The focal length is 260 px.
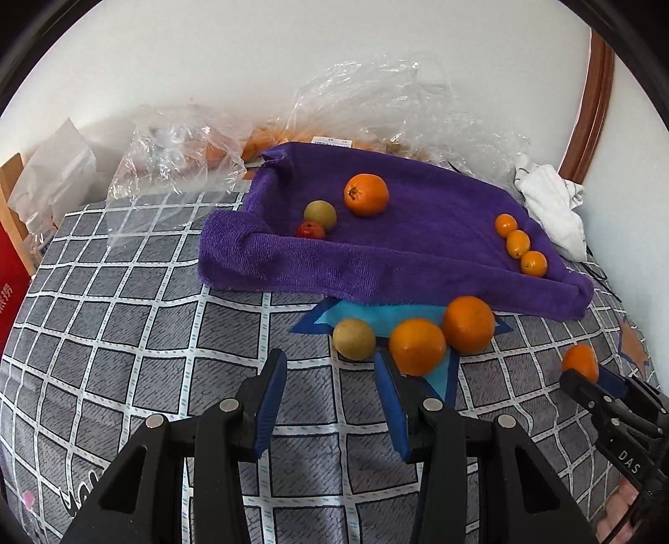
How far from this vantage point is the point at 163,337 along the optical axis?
13.7cm

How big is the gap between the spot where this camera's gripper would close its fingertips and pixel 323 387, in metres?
0.02

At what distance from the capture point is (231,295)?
16.4cm

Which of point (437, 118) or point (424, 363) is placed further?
point (437, 118)

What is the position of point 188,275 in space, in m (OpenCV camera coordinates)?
(-0.105, -0.012, 0.170)

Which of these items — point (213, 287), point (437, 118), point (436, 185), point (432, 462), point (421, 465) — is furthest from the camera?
point (437, 118)

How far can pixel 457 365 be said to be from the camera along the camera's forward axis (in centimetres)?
15.3

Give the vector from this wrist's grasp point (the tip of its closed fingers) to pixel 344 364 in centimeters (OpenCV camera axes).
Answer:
(0.8, 0.8, 1.4)

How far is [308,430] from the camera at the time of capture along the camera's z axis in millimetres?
116

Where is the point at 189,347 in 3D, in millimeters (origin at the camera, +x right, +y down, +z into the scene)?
(-82, 33, 131)

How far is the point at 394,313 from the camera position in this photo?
0.17m

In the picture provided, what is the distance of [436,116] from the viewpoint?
331 mm

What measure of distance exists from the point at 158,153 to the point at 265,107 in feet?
0.69

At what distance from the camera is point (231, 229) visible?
5.90 inches

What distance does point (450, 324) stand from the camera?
0.15 meters

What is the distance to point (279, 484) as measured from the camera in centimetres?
9.5

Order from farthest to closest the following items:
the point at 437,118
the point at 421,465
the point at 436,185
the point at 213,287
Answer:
the point at 437,118 > the point at 436,185 > the point at 213,287 > the point at 421,465

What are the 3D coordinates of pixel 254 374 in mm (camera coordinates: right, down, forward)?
(-42, 46, 133)

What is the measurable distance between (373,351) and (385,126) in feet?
1.20

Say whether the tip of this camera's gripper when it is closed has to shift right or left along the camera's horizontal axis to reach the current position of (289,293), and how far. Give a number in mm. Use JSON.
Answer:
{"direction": "left", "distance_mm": 28}

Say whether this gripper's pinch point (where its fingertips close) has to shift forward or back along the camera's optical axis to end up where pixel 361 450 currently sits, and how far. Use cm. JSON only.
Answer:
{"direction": "back", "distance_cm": 1.9}

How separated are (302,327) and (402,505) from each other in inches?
4.71

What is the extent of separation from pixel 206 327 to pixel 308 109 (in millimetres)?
341

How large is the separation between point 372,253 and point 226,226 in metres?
0.09

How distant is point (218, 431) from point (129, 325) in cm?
12.9

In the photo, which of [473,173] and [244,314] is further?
[473,173]

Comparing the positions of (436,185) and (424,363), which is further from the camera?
(436,185)
